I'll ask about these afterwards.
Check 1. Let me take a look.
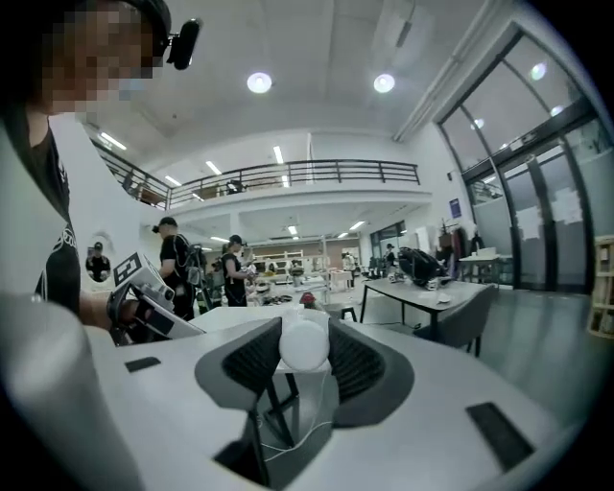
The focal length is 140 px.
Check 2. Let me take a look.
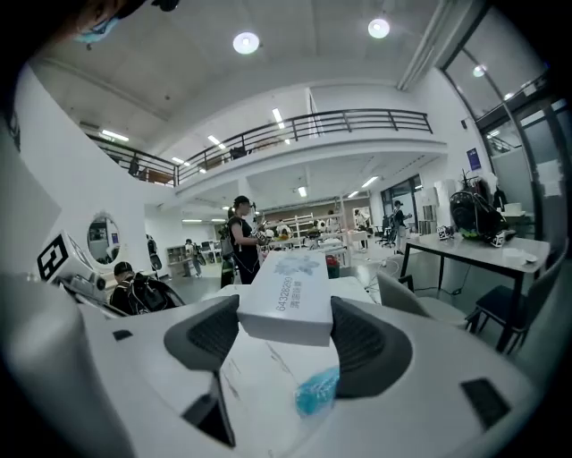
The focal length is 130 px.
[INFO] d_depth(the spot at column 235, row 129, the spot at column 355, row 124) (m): 2.03
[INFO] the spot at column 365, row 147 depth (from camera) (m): 2.34
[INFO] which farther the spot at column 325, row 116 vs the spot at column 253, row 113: spot at column 253, row 113
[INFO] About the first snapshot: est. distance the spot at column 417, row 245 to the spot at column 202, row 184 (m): 6.58
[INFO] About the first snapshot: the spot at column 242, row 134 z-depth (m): 3.46
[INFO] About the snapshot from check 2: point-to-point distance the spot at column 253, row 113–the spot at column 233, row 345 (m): 6.05
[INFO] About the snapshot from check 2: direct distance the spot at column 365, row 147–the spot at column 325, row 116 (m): 1.28
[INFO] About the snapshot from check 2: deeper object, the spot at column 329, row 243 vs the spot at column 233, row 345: spot at column 329, row 243
